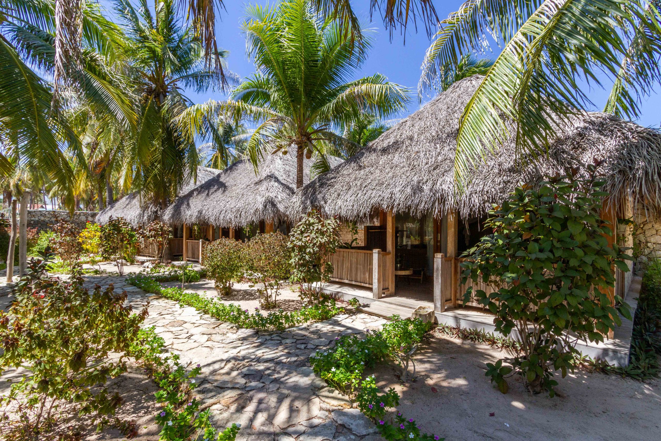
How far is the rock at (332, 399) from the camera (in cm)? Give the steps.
Endpoints: (320, 389), (349, 408)
Actual size ≈ 34.3 cm
Apparent size = √((349 − 320)² + (408 − 389)²) = 35 px
Focal length ≈ 310 px
Depth = focal length × actual size / apparent size = 310 × 34.3 / 35 = 303.8 cm
